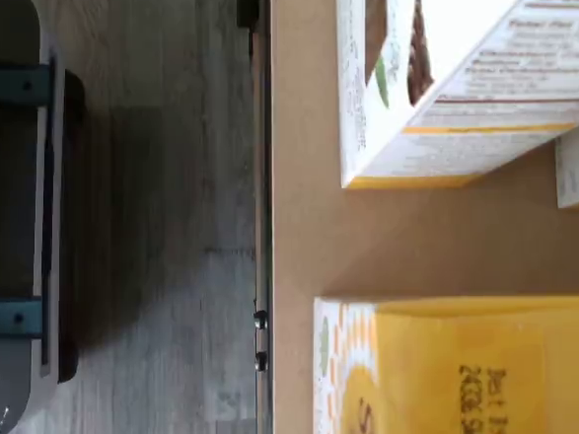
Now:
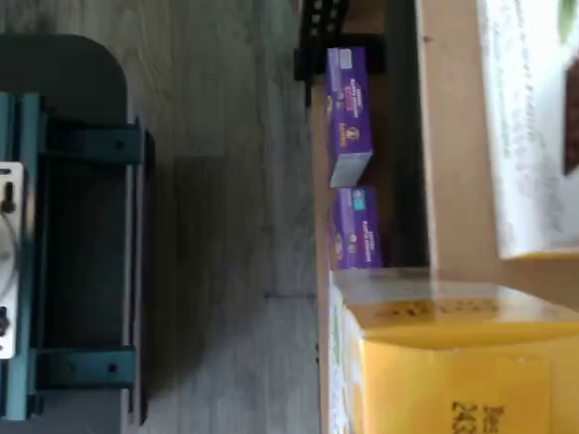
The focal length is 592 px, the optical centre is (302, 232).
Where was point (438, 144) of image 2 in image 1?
[282, 64]
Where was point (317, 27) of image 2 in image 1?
out of view
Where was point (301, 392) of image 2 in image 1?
[240, 346]
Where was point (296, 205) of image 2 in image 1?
[238, 158]
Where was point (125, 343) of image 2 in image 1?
[36, 294]
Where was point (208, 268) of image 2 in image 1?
[146, 222]
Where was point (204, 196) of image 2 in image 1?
[142, 147]
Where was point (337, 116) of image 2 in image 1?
hidden
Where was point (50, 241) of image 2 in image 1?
out of view
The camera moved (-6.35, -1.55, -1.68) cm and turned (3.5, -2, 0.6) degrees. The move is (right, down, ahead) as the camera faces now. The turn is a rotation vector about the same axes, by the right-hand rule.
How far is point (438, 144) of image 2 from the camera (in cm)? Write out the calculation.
In image 1: (282, 64)
Lens distortion: small
With the camera's turn undone = (282, 64) rotated by (-3.5, 2, -0.6) degrees = (301, 103)
Shift in x = 301 - 438 = -137 px
Pixels from centre = 301 - 302 = -1 px
Depth = (focal length * move right - pixels from centre * move ahead) / shift = (592 * (-6.35) - (-1) * (-1.68)) / (-137) = (-3759.2 - 1.68) / (-137) = -3760.88 / (-137) = 27.5 cm
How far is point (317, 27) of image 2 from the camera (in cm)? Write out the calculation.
In image 1: out of view, so can't triangulate
Estimated depth ~ 85.8 cm
